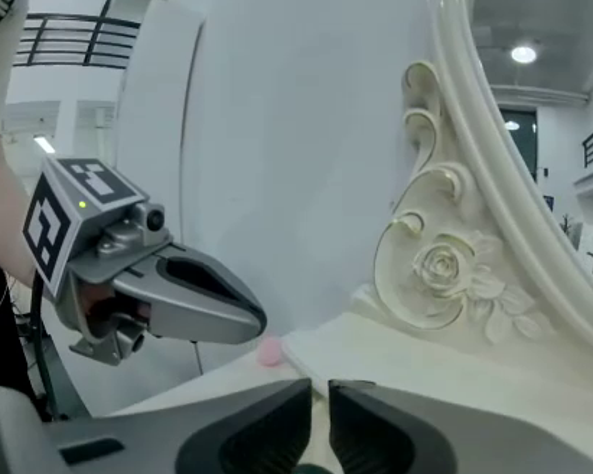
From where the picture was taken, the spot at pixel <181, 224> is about 90.1 centimeters away.
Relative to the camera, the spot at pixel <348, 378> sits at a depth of 16.6 centimeters.
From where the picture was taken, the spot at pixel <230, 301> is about 14.9 centimeters away.
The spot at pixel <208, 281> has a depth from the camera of 17.7 centimeters.
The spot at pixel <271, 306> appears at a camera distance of 47.8 centimeters.
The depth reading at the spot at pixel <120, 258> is 13.4 centimeters.
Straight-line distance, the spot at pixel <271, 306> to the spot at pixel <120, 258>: 37.9 centimeters.
